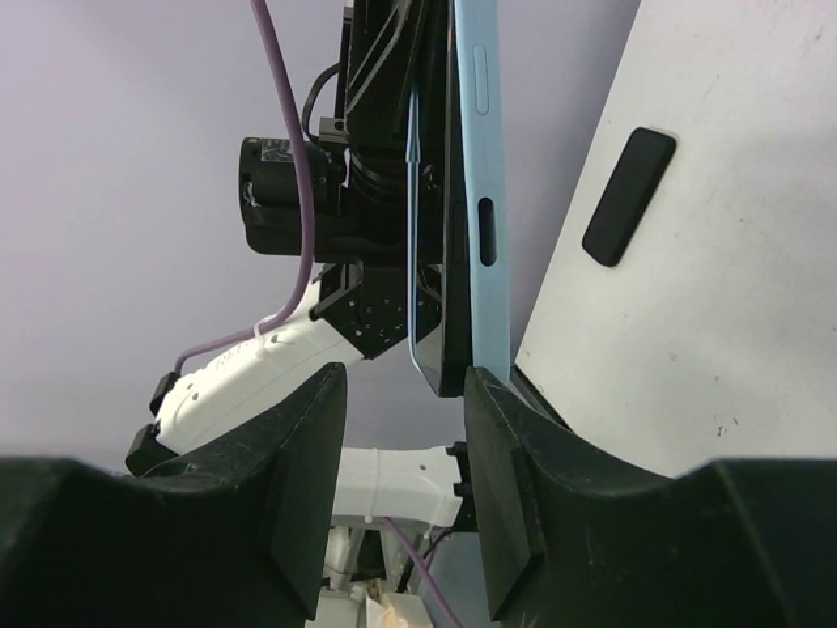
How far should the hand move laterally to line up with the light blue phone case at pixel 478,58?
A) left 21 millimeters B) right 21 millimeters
B
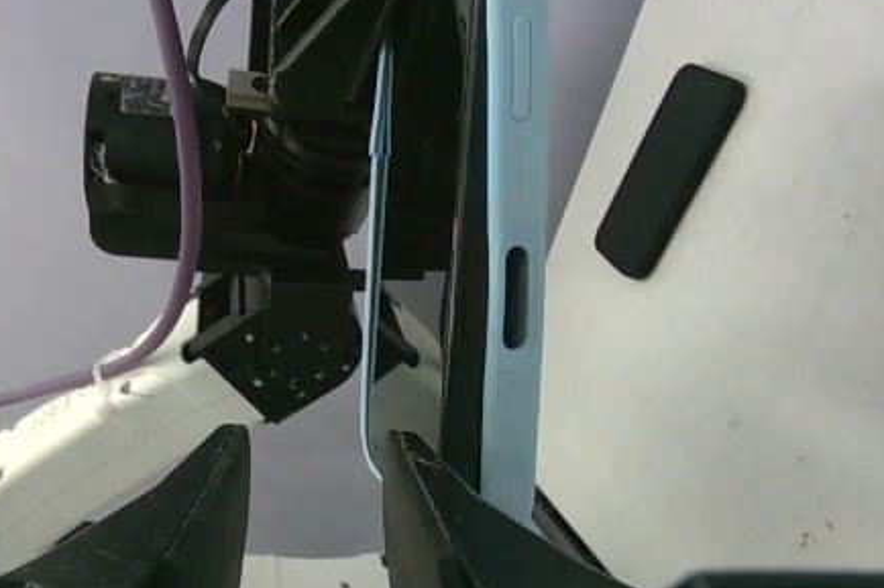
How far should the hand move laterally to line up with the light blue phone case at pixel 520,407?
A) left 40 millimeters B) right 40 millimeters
B
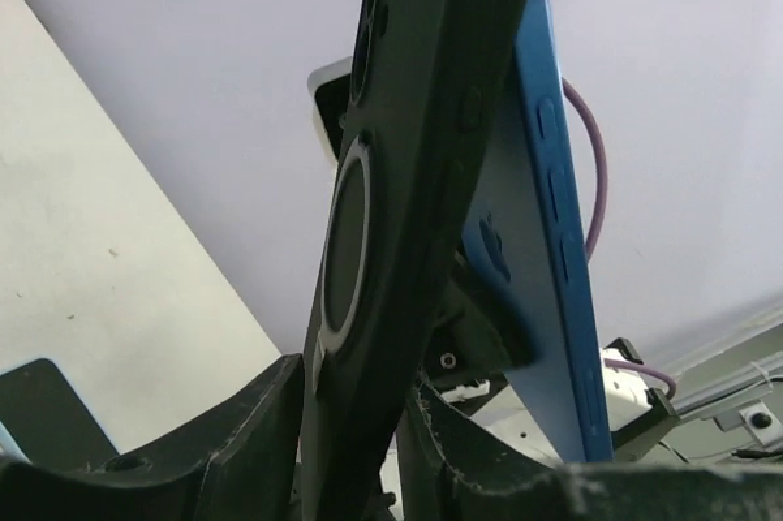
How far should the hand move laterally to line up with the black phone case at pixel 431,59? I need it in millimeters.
Right 16 millimeters.
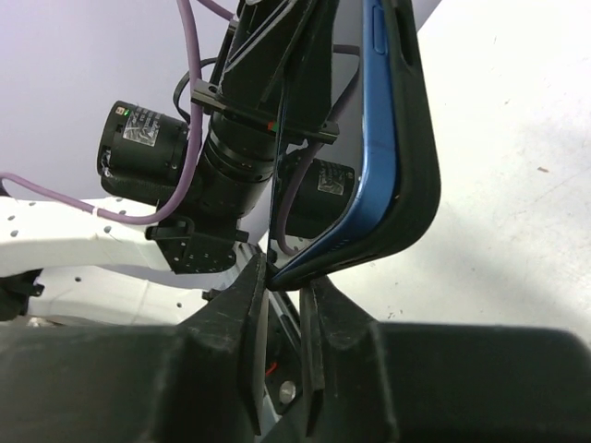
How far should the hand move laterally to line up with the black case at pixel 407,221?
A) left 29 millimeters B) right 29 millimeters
B
